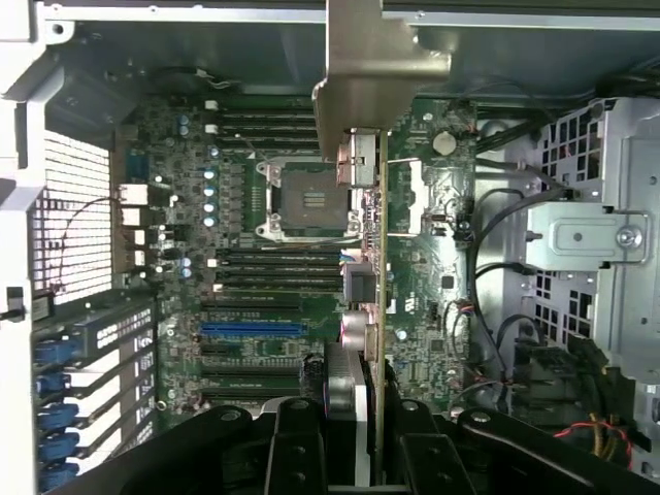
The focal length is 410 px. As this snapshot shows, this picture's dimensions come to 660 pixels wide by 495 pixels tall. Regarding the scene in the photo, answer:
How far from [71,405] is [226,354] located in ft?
0.43

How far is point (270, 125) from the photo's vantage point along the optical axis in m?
0.35

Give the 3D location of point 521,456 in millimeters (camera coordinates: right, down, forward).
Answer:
(42, 45, 88)

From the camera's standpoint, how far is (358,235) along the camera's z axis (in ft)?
1.18

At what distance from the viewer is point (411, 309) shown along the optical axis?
367 mm

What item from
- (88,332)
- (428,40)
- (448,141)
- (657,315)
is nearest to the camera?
(428,40)

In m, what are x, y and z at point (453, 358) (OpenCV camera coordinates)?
(0.113, 0.097, 0.370)

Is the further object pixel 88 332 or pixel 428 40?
pixel 88 332

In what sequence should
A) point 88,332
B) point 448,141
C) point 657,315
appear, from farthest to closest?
point 448,141, point 657,315, point 88,332

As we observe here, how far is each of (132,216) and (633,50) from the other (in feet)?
1.21

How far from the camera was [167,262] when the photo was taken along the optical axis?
0.36 m

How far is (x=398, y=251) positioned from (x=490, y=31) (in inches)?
7.46

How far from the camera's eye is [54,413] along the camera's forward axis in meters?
0.25

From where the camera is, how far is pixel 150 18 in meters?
0.21

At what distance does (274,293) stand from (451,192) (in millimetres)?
181

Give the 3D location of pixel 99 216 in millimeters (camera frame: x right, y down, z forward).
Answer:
(-176, -28, 309)

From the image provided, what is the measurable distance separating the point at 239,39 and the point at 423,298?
0.25 metres

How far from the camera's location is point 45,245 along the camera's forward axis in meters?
0.24

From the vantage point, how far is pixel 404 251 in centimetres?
36.3

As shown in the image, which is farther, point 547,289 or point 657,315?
point 547,289

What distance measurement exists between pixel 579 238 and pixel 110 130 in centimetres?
35.5

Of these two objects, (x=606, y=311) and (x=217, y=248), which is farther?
(x=217, y=248)

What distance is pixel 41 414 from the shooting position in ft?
0.80
